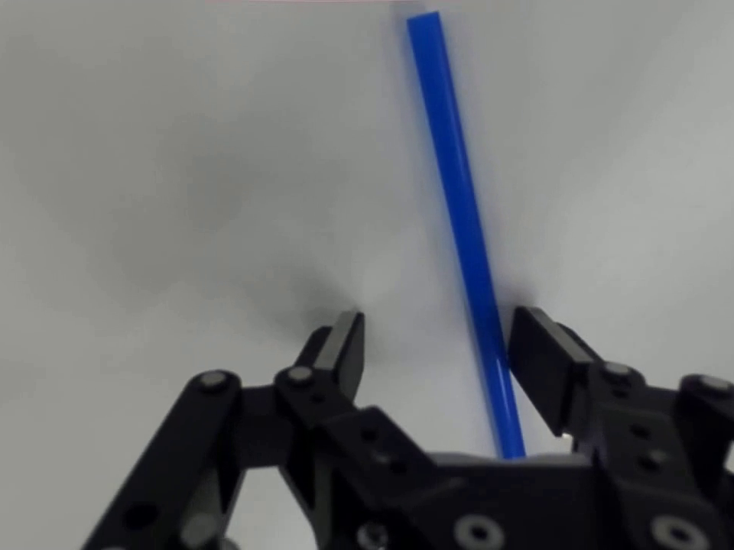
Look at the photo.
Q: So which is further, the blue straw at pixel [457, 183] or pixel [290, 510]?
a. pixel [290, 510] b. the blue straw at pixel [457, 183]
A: a
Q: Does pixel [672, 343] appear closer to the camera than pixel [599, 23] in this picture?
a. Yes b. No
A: b
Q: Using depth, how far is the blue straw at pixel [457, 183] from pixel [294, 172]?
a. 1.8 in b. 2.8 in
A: a
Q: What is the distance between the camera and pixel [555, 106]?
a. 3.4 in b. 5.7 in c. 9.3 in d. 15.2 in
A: b
